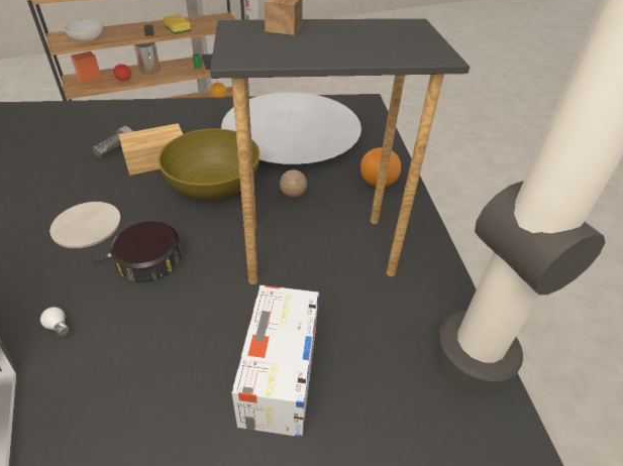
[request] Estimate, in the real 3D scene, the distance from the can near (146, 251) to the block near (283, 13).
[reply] 0.329 m
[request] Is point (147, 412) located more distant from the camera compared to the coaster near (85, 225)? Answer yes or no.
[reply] no
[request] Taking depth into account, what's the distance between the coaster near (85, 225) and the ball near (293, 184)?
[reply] 0.307 m
